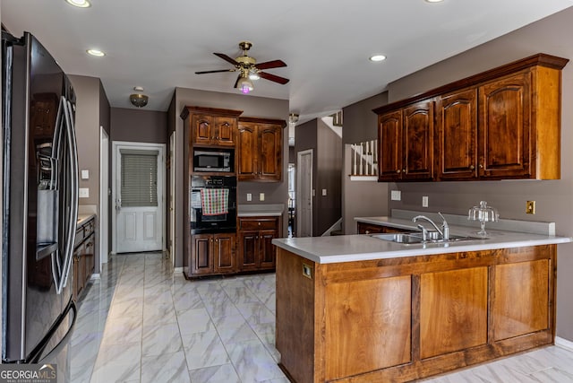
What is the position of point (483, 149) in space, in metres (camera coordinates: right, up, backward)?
(1.76, 0.38, -3.18)

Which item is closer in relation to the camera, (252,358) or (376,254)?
(376,254)

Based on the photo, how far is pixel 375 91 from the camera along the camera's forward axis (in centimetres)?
543

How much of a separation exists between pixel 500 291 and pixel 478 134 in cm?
140

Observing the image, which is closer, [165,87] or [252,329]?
[252,329]

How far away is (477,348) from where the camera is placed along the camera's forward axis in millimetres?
2500

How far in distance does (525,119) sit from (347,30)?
1691mm

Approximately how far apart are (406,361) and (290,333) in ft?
2.50

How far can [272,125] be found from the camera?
5426mm

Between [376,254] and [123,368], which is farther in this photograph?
[123,368]

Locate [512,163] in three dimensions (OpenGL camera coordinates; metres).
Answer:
(1.87, 0.23, -2.93)

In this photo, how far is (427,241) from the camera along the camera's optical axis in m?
2.55

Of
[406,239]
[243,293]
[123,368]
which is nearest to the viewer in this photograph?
[123,368]

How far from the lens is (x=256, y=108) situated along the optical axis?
18.4 ft

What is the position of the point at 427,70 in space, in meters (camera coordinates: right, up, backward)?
(1.68, 1.44, -4.23)

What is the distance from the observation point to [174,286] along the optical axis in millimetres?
4523

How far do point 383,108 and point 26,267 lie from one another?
393cm

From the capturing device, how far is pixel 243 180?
5.30 m

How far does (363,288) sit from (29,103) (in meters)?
1.89

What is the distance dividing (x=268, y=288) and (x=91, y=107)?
3320 millimetres

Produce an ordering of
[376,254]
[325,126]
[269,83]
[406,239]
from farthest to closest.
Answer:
[325,126] → [269,83] → [406,239] → [376,254]

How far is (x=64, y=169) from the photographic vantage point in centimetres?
175

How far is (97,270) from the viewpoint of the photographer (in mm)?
4824
